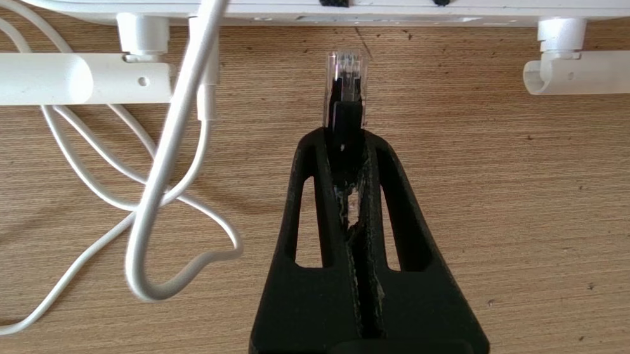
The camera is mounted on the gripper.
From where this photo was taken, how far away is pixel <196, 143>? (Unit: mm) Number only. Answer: 149
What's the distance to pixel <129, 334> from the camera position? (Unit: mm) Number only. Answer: 164
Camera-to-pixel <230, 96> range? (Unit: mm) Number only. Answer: 148
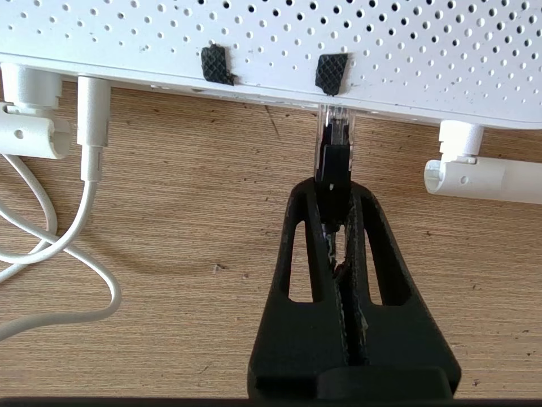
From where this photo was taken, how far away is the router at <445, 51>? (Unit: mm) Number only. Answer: 101
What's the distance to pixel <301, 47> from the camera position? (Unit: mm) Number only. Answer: 99
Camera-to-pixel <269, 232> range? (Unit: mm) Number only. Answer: 146
